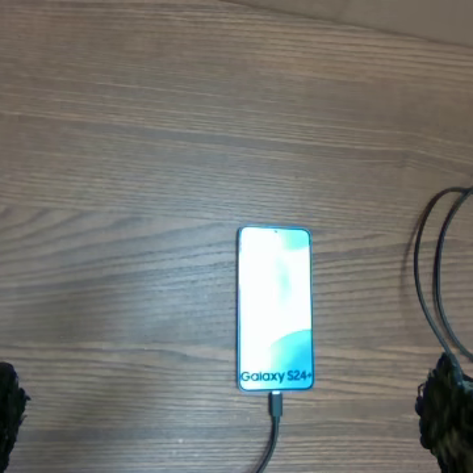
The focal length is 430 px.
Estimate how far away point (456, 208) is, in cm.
49.3
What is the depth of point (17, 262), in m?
0.38
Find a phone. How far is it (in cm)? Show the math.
Pixel: (273, 248)
Opposite edges: (275, 227), (275, 389)
Size in pixels = 389 − 227 = 162 px
Real size ≈ 15.5 cm
Distance from the camera = focal length × real size / size in pixels = 430 × 15.5 / 162 = 41.1 cm
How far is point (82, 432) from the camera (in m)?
0.36
